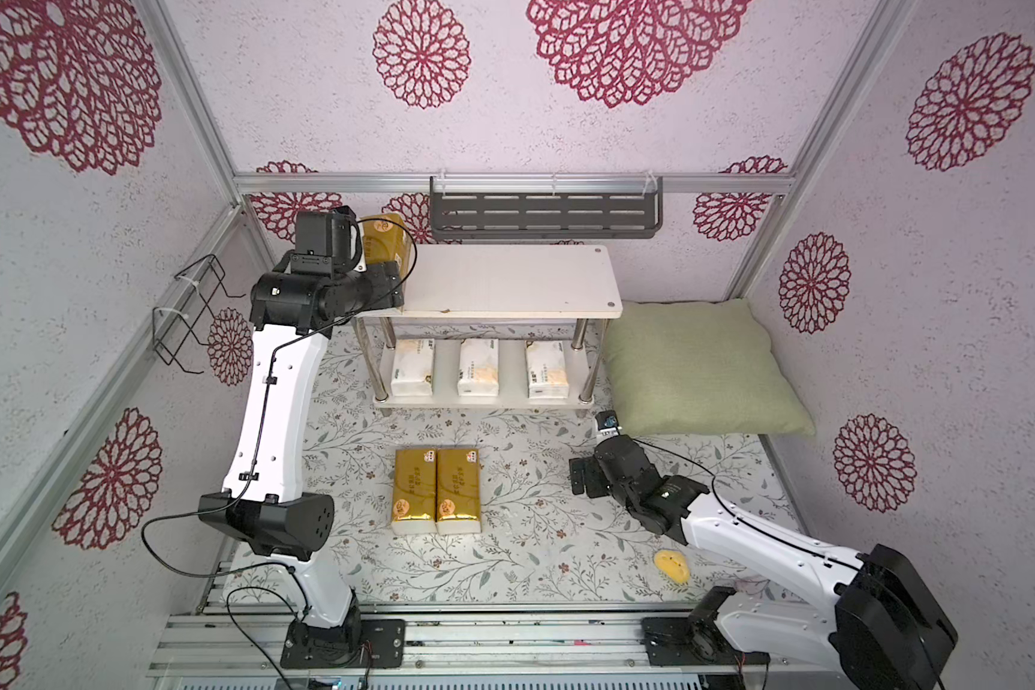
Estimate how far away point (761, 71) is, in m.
0.815
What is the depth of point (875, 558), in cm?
44.4
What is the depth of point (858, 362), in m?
0.822
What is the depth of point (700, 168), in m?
0.957
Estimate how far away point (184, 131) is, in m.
0.838
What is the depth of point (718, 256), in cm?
113.2
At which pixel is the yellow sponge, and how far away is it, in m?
(674, 564), 0.819 m
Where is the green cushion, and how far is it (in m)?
(672, 368), 0.984 m
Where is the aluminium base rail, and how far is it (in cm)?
(724, 644), 64.4 cm
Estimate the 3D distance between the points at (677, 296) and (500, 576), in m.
0.862
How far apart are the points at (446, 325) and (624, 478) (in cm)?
72.8
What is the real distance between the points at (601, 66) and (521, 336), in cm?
62.9
